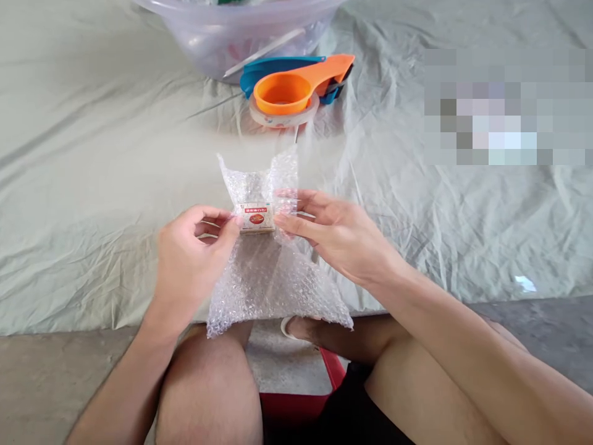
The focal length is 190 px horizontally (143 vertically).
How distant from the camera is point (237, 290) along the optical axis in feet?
0.75

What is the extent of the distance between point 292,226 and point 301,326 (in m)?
0.56

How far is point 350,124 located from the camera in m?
0.34

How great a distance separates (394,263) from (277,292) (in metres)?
0.13

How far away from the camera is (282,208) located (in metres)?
0.22

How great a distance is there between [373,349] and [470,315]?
0.25 m

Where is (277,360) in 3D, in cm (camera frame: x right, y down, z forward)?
(-6.6, 62.5, 67.0)

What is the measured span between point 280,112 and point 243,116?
0.255ft

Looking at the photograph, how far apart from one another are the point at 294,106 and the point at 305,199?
0.18m

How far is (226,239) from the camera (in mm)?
175

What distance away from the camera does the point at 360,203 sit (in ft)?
1.02

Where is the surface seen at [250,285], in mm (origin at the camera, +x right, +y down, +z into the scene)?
(-58, 106, 240)

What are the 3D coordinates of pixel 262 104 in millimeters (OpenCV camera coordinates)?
(-48, -216, 268)

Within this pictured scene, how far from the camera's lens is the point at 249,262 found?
24.9 centimetres

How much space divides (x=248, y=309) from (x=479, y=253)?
31.6 centimetres

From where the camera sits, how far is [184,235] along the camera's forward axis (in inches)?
6.04

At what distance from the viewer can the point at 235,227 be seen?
0.632ft

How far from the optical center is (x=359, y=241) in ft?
0.59
